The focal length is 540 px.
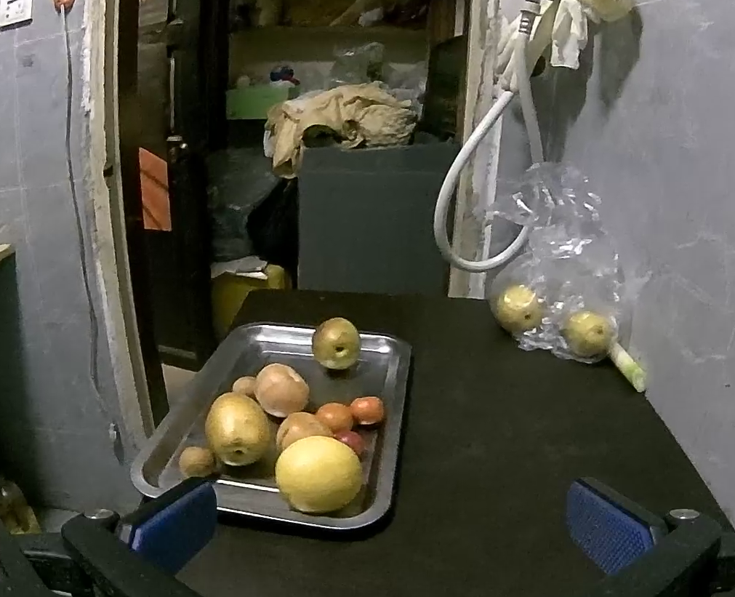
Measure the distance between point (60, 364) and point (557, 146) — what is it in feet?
3.778

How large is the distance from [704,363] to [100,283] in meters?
1.088

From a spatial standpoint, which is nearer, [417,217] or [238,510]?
[238,510]

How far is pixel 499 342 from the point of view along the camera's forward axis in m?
0.657

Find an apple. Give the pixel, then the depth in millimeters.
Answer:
[336,343], 557 millimeters

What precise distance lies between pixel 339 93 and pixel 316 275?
2.171 ft

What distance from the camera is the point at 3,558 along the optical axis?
63 mm

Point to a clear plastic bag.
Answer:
(560, 302)

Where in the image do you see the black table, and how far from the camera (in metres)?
(495, 433), 0.485 metres

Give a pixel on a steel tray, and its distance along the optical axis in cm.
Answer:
(393,374), 56.6 cm

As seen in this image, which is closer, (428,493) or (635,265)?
(428,493)

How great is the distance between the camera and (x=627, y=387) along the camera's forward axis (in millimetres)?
562

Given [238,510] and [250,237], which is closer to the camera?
[238,510]

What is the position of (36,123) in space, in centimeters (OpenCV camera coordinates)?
(-67.6, -37.1, 92.4)

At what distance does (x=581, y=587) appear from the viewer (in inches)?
12.36

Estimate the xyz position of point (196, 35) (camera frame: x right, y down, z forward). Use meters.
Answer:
(-0.570, -0.883, 1.596)

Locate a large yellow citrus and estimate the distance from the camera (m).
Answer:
(318, 474), 0.362 m

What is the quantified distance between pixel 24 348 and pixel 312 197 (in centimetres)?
82.4

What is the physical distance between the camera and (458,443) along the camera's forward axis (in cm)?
47.1

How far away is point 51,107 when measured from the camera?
0.916 meters

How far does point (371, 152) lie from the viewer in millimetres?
1365

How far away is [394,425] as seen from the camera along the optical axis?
46.8 cm

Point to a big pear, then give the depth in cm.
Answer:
[238, 429], 40.3 cm
